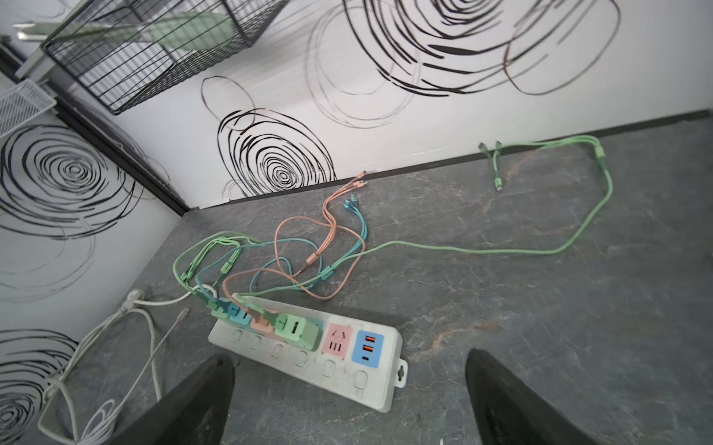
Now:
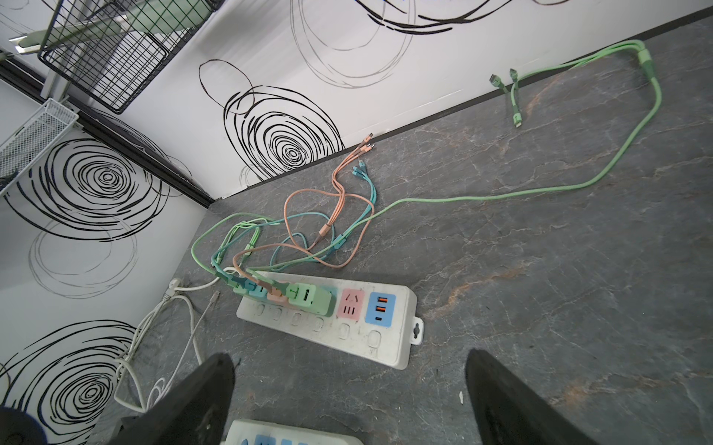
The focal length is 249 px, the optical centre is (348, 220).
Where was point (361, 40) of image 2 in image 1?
[367, 88]
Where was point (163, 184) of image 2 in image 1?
[136, 184]
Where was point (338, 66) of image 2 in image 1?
[343, 106]
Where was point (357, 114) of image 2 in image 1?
[353, 150]
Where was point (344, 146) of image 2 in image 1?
[336, 177]
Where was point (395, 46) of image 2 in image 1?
[397, 99]
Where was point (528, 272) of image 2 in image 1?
[505, 326]
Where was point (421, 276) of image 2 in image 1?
[407, 317]
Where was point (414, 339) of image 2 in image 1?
[399, 382]
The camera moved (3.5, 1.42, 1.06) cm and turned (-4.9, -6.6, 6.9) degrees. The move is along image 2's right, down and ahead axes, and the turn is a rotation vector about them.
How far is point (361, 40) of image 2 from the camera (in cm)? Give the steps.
Same point in image 1: (367, 88)
Lens distortion: small, but non-square pixels can throw off triangulation
Depth by eye ~ 40.9 cm
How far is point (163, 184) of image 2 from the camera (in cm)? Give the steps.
Same point in image 1: (136, 184)
Lens distortion: small
With the camera's turn undone = (136, 184) rotated by (4.9, 6.6, -6.9) degrees = (176, 188)
Shift in x = 176 - 163 = 13 px
Pixels from centre = 176 - 348 = -172 px
Depth = (focal length * move right - pixels from centre * move ahead) / shift = (249 * 3.5 - (-172) * 1.06) / 13 = (871.5 - (-182.32)) / 13 = 1053.82 / 13 = 81.1 cm
